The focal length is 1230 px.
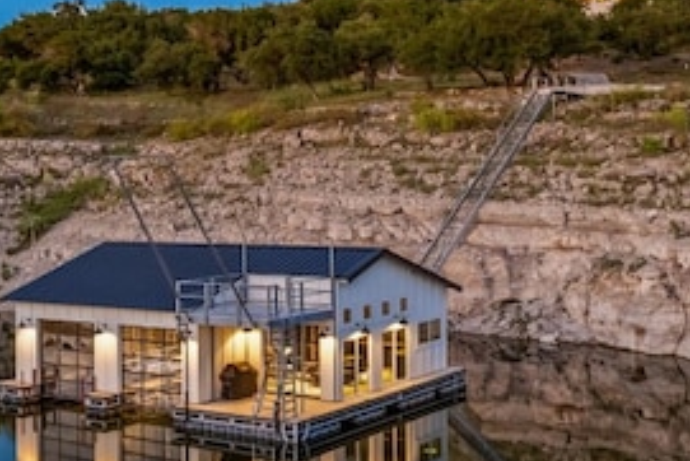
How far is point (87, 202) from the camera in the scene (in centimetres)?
5864

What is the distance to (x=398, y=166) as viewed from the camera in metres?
53.2

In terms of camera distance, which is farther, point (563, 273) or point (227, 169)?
point (227, 169)

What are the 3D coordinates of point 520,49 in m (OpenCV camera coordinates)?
(9.06, -9.32, 63.31)

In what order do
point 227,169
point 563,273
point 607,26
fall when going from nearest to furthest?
point 563,273
point 227,169
point 607,26

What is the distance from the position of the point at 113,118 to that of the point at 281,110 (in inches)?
634

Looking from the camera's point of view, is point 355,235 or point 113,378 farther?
point 355,235

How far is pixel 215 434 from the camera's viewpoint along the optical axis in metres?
28.6

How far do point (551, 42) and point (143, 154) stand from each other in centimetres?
2181

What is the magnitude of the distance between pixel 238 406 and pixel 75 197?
3212 cm

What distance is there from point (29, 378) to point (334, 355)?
9.03 metres

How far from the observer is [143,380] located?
108 feet

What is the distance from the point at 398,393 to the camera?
31.4 meters

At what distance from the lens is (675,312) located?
39910mm

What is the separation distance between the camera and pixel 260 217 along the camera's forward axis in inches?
2072

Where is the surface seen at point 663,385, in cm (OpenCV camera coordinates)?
(920, 449, 3546)

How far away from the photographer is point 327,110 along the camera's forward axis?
6058cm

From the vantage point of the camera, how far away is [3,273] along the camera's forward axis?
177 feet

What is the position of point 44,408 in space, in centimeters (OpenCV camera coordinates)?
(-803, 477, 3300)

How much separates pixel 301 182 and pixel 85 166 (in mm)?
14280

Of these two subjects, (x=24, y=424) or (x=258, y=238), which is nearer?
(x=24, y=424)

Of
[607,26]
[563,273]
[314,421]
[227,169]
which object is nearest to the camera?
[314,421]

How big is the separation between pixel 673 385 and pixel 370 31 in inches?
1794
